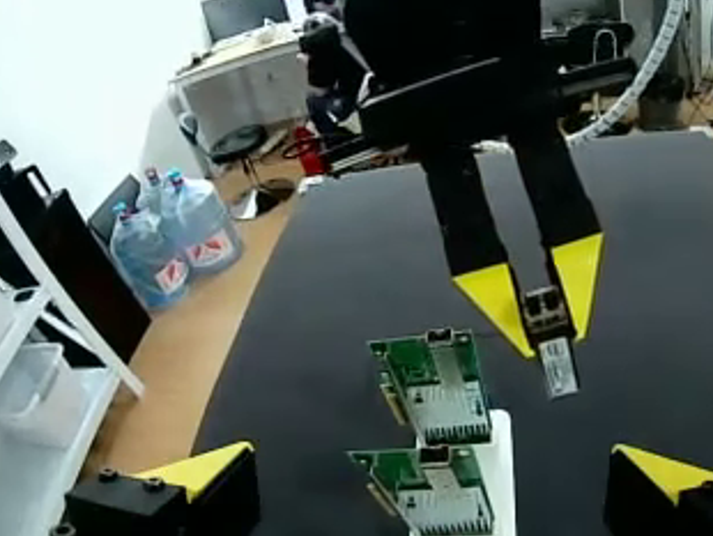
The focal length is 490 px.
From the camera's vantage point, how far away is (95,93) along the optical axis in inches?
84.76

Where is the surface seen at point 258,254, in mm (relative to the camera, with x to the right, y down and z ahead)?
(-452, -64, 2205)

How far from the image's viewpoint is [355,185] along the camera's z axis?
0.784 m

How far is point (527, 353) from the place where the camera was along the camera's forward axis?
163 mm

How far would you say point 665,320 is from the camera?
0.394 m

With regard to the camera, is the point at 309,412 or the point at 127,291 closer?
the point at 309,412

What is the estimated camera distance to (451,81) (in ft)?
0.576

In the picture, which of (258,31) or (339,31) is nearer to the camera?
(339,31)

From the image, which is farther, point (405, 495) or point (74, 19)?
point (74, 19)

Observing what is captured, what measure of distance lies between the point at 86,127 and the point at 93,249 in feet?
2.584

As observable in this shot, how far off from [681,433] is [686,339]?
0.337 ft

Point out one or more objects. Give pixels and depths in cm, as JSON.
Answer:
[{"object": "module", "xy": [550, 355], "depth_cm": 16.7}]

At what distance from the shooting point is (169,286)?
6.760 ft

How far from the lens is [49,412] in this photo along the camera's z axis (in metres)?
1.302

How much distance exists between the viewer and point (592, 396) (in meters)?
0.367

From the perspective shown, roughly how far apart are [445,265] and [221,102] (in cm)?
302.6

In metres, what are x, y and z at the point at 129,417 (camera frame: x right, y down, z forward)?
(-0.873, 0.550, 1.631)

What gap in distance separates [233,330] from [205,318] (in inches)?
7.23
